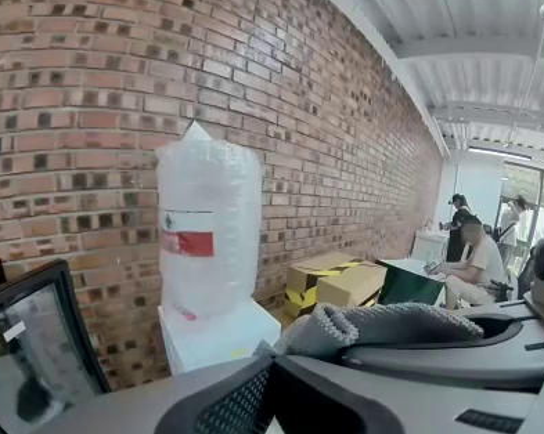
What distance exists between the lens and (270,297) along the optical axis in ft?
3.154

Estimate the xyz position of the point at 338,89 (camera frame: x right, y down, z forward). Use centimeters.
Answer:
(34.4, -68.7, 101.3)

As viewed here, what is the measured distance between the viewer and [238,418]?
2.43 inches

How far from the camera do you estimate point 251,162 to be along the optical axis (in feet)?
1.375

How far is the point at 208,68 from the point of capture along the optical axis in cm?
61.7

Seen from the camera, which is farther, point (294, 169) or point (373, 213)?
point (373, 213)

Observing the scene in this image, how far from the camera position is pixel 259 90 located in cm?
74.7

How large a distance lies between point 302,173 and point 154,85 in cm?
67.2

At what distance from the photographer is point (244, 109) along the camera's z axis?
2.384 ft

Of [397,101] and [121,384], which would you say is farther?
[397,101]

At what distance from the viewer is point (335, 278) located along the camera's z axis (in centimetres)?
67.4

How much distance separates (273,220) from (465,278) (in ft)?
6.070

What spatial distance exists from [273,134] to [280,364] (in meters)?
0.839

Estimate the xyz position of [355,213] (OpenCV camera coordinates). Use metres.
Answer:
(0.554, -0.031, 1.344)

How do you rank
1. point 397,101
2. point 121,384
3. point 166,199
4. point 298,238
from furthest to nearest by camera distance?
1. point 397,101
2. point 298,238
3. point 121,384
4. point 166,199

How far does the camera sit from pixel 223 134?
0.695 m

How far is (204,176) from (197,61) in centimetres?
50.6

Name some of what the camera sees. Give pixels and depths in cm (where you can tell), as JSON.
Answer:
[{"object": "cloth", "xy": [386, 328]}, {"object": "dispenser", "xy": [213, 331], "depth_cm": 44.5}]
